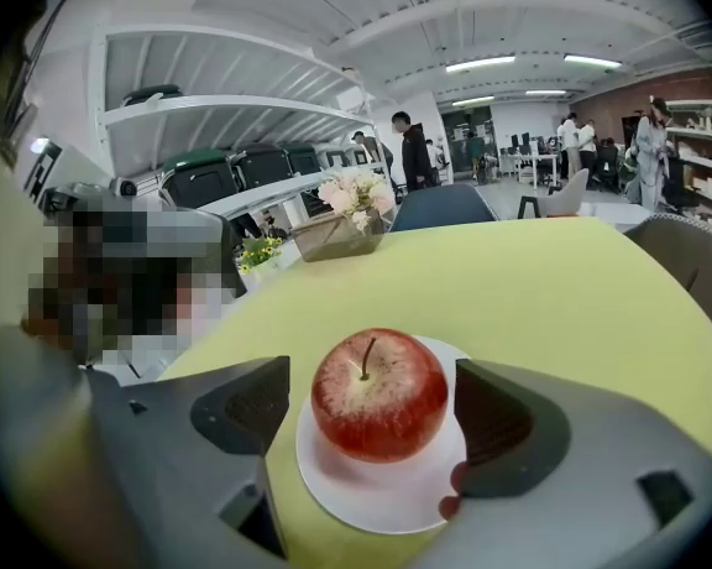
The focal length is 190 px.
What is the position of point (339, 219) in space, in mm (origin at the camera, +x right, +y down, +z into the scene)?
(-37, -142, 393)

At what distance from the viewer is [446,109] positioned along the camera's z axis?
11.529 feet

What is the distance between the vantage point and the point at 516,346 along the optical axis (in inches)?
5.44

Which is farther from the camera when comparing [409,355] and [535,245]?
[535,245]

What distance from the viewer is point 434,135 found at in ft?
12.025

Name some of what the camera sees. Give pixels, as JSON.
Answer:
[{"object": "small white plate", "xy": [372, 504]}, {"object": "red apple", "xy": [378, 395]}]

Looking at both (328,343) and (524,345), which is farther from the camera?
(328,343)

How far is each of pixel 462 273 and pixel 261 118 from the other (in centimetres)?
122.0

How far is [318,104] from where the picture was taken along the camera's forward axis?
57.88 inches

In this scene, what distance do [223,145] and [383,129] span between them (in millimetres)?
4751

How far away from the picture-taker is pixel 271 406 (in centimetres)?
7.3

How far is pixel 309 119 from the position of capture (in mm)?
963

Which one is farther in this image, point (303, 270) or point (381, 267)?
point (303, 270)

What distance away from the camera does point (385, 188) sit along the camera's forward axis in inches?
13.30

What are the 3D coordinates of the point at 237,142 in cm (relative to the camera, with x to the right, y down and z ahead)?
(-79.7, -91.1, 92.5)

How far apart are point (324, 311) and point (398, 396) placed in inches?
8.96

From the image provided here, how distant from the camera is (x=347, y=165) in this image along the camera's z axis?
1.389 metres
